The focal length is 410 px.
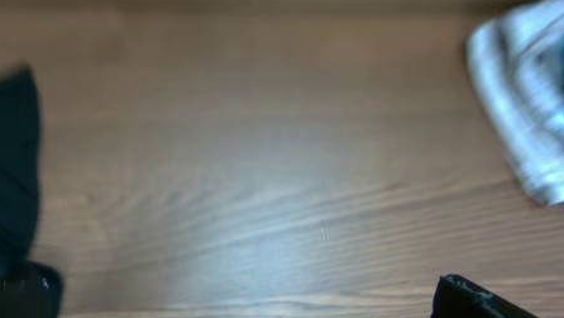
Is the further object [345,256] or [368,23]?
[368,23]

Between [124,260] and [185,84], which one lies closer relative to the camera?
[124,260]

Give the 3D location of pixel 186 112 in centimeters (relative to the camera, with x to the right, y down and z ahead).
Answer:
(-11.8, -5.7, 49.5)

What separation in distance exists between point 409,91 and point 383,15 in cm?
12.3

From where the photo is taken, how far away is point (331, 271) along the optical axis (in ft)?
1.549

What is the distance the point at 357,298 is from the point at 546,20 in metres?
0.420

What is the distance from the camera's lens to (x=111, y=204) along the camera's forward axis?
443mm

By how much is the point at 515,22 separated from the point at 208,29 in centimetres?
39.4

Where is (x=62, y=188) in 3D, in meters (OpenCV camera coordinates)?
(-0.245, 0.033, 0.436)

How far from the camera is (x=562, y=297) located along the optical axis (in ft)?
1.707

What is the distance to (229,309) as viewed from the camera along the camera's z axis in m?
0.436

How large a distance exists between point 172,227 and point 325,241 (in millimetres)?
174

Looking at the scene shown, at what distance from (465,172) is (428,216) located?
0.082m

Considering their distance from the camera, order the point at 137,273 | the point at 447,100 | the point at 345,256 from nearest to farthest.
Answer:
1. the point at 137,273
2. the point at 345,256
3. the point at 447,100

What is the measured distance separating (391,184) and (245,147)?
18.4cm

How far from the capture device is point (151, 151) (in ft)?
1.544

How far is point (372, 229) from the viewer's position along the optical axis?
19.57 inches

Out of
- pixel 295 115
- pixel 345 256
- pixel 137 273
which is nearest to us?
pixel 137 273

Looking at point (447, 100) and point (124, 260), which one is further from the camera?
point (447, 100)

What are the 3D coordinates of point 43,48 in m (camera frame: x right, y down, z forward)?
(-0.298, -0.138, 0.481)

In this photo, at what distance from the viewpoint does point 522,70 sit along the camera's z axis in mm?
544

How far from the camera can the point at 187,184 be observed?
467mm

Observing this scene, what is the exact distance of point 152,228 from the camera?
1.457 feet
